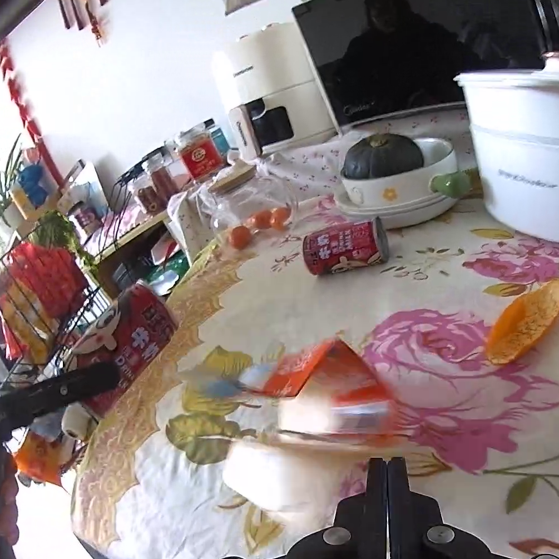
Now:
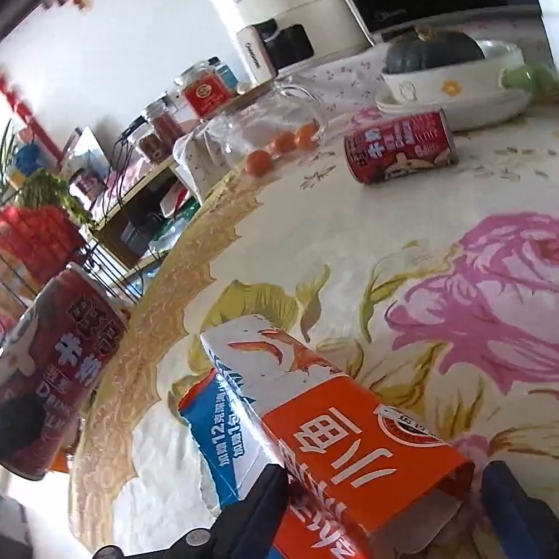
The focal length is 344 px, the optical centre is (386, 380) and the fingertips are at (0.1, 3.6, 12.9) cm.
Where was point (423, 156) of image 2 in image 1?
[358, 258]
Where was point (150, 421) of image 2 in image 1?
[150, 445]
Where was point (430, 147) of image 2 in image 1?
[364, 252]
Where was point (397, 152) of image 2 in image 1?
[340, 255]
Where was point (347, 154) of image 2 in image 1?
[304, 252]
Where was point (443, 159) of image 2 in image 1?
[374, 260]
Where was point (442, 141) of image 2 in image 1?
[373, 247]
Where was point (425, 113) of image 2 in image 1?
[364, 222]
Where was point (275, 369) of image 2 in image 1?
[244, 414]
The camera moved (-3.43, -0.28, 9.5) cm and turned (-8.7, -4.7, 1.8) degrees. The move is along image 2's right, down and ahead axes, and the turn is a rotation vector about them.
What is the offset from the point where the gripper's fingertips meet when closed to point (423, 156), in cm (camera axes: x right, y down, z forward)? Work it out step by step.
Match in image 1: (358, 258)
Lens distortion: too large to triangulate
Depth by eye ~ 22.2 cm
Right of the camera ~ 2.8 cm
Down from the camera ~ -17.2 cm
Offset = (right, down, depth) - fingertips = (2.8, -17.2, 22.2) - (0.1, 3.6, 12.9) = (2.7, -20.8, 9.3) cm
Between the fingers? no
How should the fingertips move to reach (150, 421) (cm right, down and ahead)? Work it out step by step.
Match in image 1: (150, 445)
Lens distortion: too large to triangulate
Depth by eye ~ 21.2 cm
Right of the camera ~ -17.7 cm
Down from the camera ~ 3.1 cm
Offset = (right, down, depth) - fingertips = (-17.7, 3.1, 21.2) - (0.1, 3.6, 12.9) = (-17.8, -0.5, 8.3) cm
Between the fingers? no
